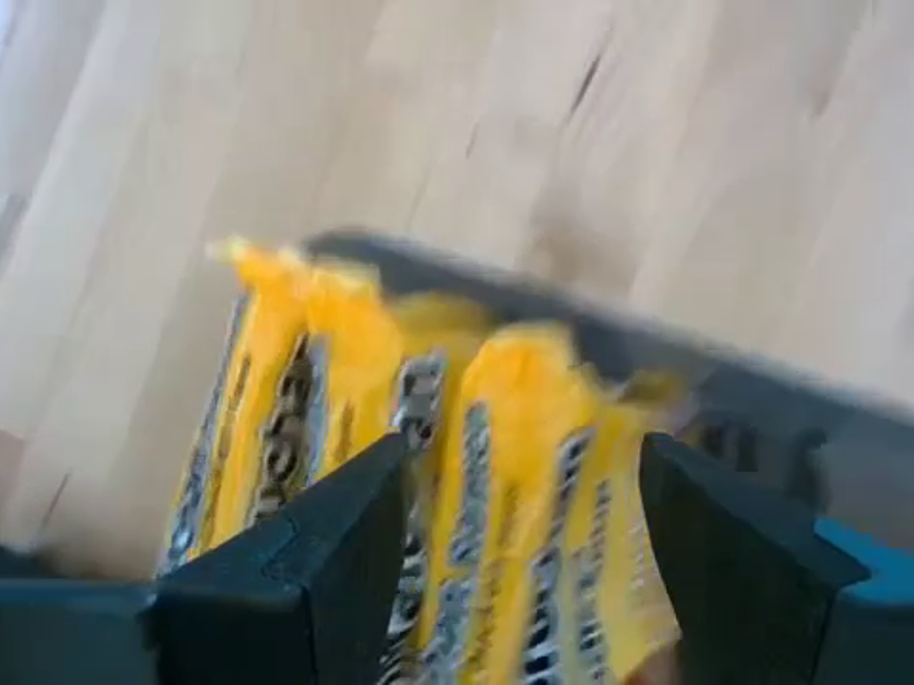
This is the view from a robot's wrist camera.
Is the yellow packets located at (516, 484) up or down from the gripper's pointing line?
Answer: down
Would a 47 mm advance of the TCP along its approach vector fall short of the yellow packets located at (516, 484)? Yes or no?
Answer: no
